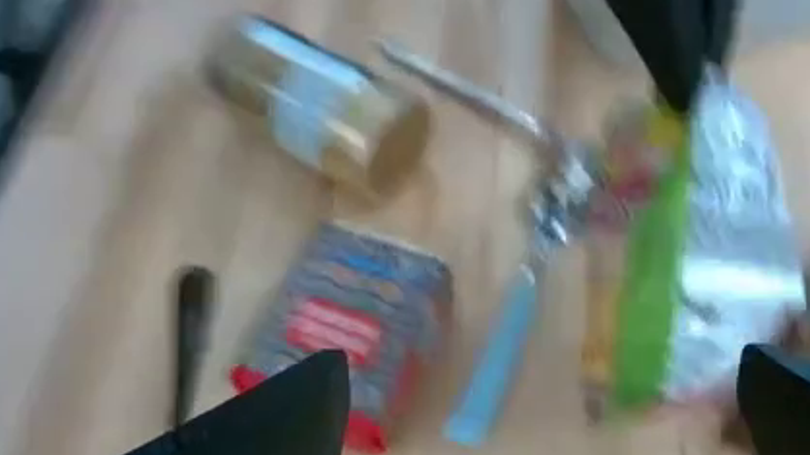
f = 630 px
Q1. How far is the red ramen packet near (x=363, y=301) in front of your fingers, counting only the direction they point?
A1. The red ramen packet near (x=363, y=301): 144 mm.

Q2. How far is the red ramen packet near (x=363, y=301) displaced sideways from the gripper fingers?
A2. 68 mm to the left, roughly.

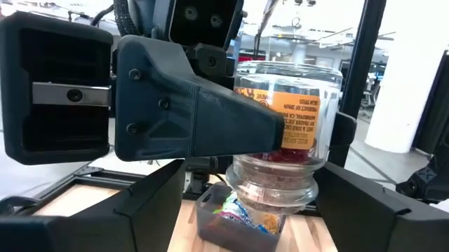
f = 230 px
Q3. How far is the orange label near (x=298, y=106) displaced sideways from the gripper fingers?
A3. 17 mm to the right, roughly.

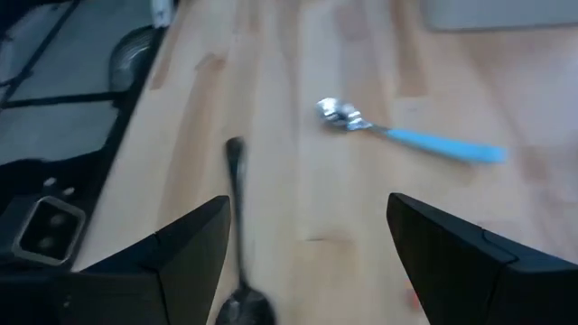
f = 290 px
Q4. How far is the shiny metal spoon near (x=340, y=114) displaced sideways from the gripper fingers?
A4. 39 mm to the right, roughly.

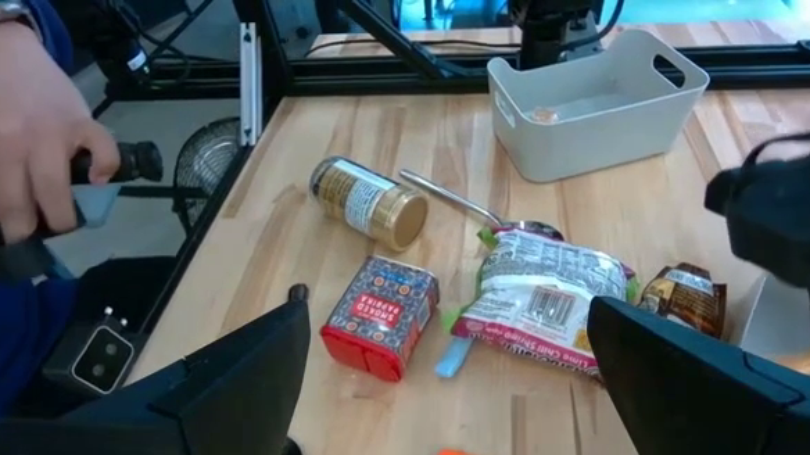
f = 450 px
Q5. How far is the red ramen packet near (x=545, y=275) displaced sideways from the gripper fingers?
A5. 83 mm to the right, roughly.

